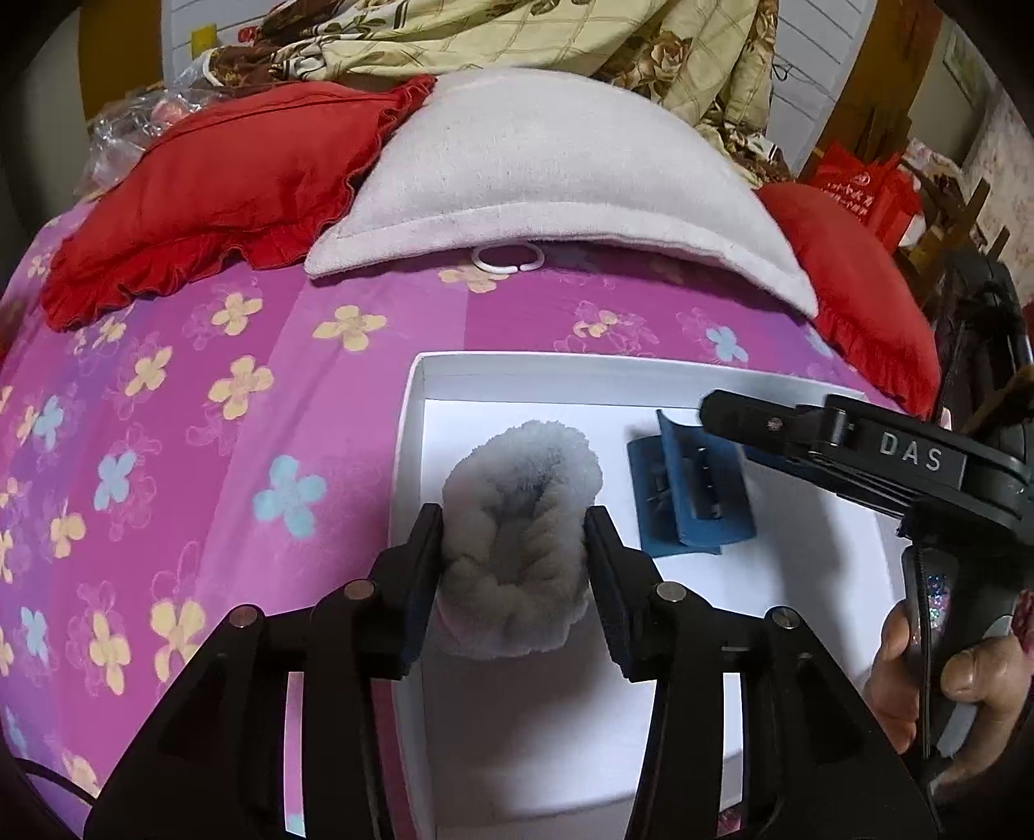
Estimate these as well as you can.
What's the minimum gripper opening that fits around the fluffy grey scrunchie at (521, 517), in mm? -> 39 mm
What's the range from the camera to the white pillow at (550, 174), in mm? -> 219 mm
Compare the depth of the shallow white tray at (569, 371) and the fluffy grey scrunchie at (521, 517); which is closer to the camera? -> the fluffy grey scrunchie
